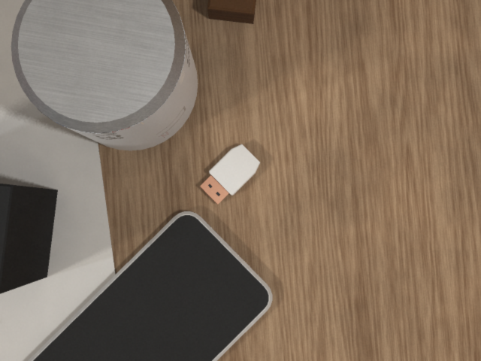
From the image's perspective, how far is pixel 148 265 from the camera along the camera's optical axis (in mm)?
431

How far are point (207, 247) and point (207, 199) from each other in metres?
0.028

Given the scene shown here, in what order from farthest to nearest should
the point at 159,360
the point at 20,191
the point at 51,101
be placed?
the point at 159,360 > the point at 20,191 > the point at 51,101

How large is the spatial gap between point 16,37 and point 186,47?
7.1 cm

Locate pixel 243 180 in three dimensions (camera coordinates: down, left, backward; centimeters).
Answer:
(0.0, -0.2, -43.3)

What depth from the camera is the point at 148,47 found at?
33.3 cm

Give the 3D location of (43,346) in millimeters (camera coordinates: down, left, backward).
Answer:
(90, 107, -431)

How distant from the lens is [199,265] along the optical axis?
1.414 feet

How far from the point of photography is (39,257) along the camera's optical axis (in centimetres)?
41.5

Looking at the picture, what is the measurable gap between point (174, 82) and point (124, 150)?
10.8cm

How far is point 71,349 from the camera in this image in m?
0.429

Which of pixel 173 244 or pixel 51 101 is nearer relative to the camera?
pixel 51 101

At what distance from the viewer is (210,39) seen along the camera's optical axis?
1.458 feet

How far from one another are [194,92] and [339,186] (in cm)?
9.6

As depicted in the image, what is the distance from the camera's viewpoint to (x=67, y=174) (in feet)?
1.447

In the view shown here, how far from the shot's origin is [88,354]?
0.429 meters

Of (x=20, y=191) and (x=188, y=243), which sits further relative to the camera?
(x=188, y=243)

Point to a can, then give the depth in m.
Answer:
[107,68], 0.332 m
